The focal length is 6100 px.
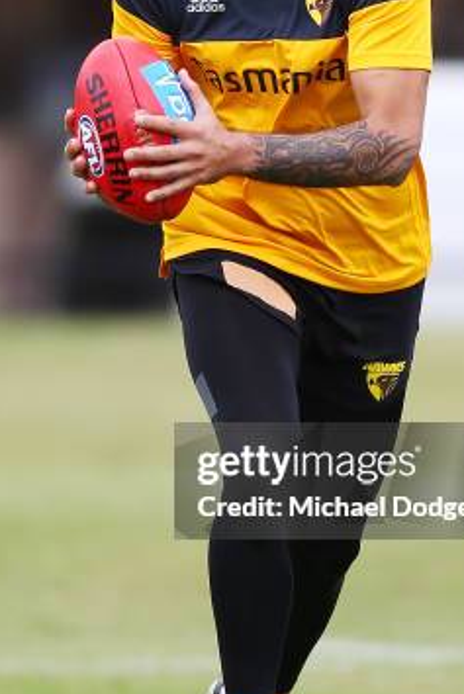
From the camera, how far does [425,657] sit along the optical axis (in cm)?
2353

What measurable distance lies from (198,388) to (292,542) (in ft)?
2.49

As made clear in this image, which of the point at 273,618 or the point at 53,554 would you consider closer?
the point at 273,618

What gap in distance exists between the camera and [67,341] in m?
52.4

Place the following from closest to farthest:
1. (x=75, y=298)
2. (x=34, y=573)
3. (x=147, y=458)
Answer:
(x=34, y=573), (x=147, y=458), (x=75, y=298)

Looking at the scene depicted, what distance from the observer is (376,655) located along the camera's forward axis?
23668mm

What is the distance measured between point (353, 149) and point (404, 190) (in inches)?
32.3

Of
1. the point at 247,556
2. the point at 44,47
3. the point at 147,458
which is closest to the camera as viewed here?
the point at 247,556

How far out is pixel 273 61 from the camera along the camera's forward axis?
14.5m

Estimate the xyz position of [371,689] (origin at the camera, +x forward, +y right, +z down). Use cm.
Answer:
(2165, 49, 121)

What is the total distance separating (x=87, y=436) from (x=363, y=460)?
913 inches

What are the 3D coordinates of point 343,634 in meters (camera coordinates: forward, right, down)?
(25.12, 0.46, 1.18)

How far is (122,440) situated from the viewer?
124ft

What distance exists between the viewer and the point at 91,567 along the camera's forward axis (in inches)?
1112

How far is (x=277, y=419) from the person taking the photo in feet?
46.4

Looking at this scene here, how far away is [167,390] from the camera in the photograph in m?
43.7

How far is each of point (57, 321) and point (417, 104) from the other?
4330 centimetres

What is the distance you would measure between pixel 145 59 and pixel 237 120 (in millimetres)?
368

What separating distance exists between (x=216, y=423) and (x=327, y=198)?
0.80 meters

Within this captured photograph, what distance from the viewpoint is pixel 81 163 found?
14.6 meters

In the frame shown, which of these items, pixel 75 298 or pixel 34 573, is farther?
pixel 75 298

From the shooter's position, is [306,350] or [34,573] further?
[34,573]

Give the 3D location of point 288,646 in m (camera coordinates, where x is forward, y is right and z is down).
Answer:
(15.31, 0.14, 0.75)
